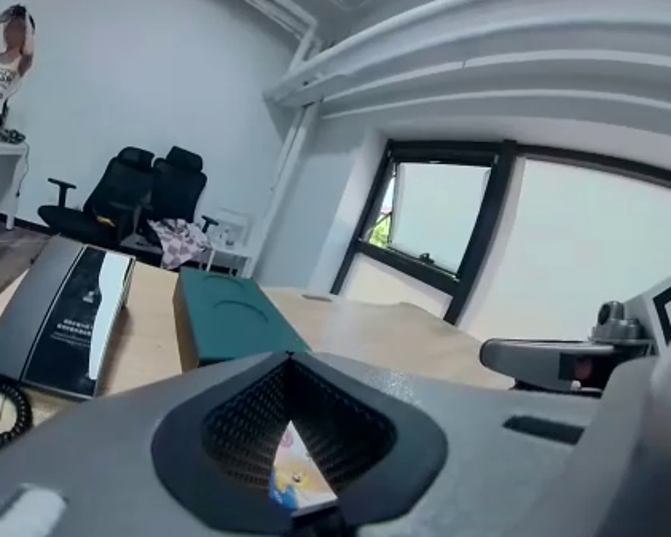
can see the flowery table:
no
